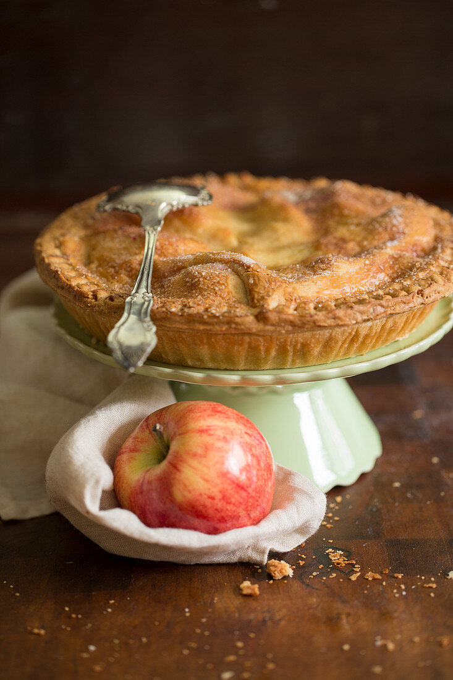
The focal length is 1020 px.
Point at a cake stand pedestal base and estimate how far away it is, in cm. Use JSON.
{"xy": [304, 425], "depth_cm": 57.8}
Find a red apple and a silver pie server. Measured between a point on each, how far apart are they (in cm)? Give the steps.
Red apple: pixel (195, 469), depth ~ 48.8 cm
Silver pie server: pixel (141, 297), depth ~ 52.4 cm
Gap across the image ~ 8.9 cm
Depth gap = 52.4 - 48.8 = 3.6 cm
Distance = sqrt(gap across the image**2 + depth gap**2) = sqrt(8.9**2 + 3.6**2) = 9.6 cm
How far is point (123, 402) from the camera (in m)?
0.55
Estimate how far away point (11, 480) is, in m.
0.57
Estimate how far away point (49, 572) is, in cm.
51.0
